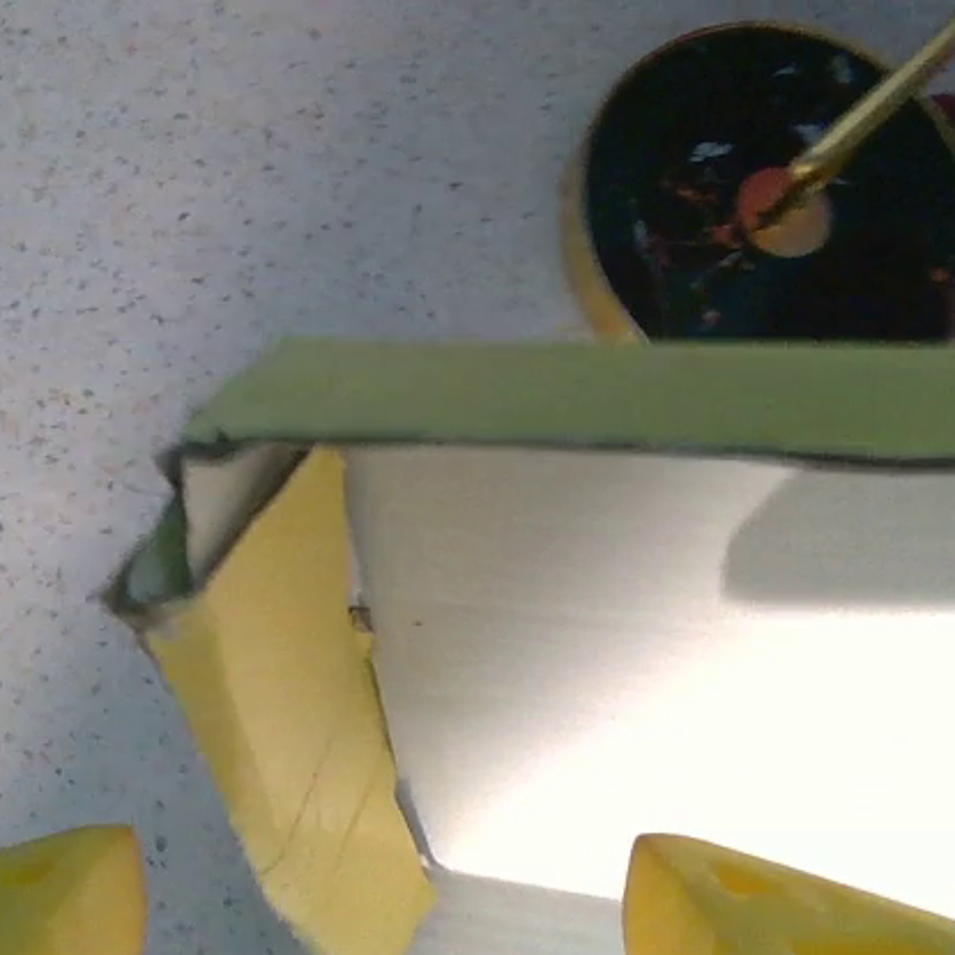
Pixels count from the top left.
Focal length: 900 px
the black gold-rimmed disc distance (gripper tips) (millimeters): 334
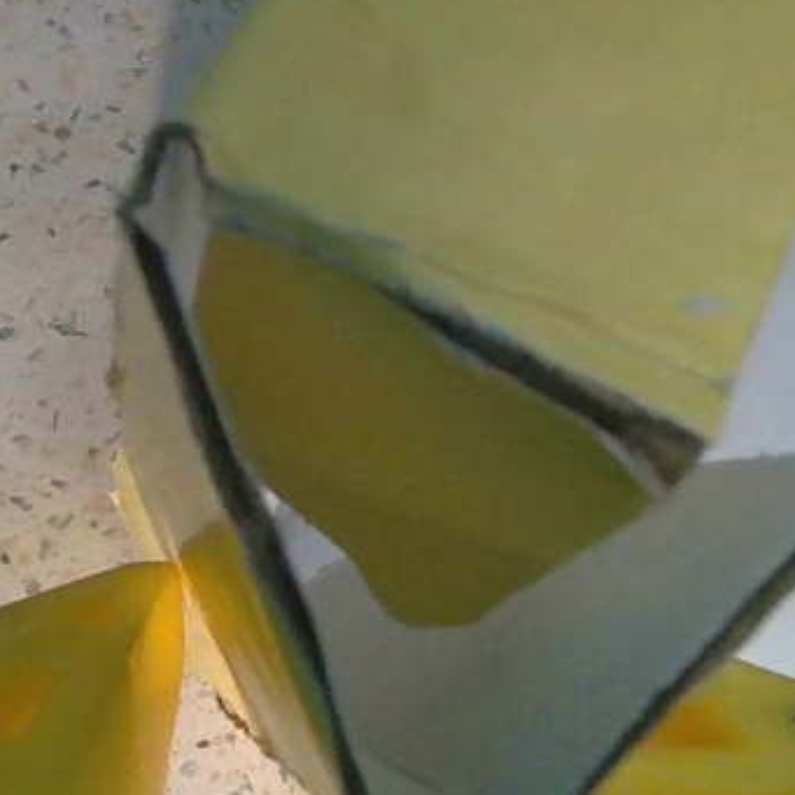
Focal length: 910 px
the paper box at (462, 224) distance (gripper tips) (millimeters): 64
